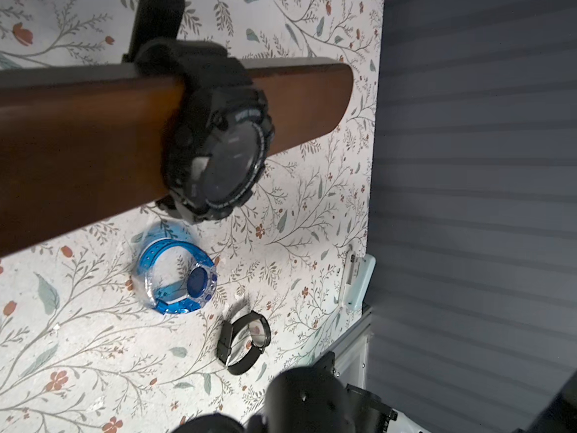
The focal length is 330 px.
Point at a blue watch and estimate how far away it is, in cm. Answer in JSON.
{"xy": [201, 281], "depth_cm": 32.3}
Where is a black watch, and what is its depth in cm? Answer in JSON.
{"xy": [218, 145], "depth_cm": 12.1}
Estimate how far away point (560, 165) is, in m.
0.560
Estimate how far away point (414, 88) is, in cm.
67.6
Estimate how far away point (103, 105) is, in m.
0.101
